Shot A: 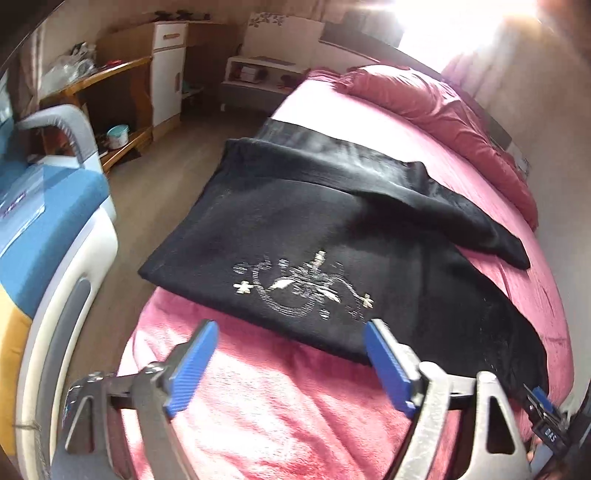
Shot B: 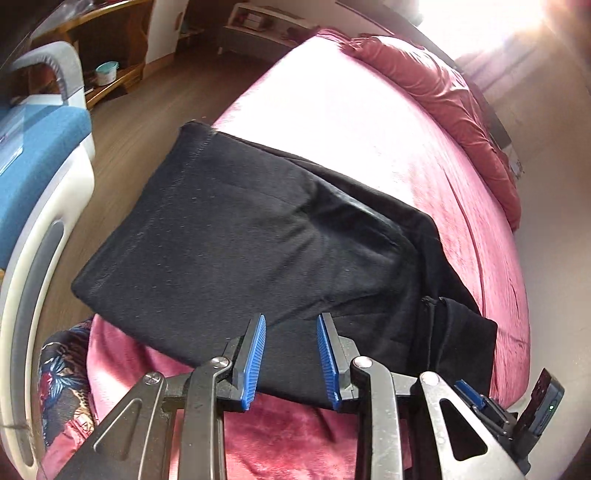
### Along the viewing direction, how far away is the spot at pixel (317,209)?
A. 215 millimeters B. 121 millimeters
A.

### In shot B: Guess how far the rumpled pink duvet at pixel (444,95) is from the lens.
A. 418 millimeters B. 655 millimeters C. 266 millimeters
B.

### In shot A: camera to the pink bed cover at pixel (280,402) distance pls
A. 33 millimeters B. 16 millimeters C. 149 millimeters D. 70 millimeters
C.

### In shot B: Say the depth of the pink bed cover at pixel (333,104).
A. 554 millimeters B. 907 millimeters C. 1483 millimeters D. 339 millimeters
D.

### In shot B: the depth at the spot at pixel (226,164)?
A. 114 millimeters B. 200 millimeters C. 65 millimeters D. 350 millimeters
B.

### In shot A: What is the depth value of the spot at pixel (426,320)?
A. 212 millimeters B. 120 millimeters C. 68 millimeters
A.

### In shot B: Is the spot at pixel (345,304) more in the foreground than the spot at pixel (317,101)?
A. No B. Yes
B.

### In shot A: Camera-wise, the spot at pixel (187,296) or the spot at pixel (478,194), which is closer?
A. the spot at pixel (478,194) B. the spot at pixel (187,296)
B.

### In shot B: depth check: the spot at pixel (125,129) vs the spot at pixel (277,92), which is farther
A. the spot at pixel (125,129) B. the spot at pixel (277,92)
A.

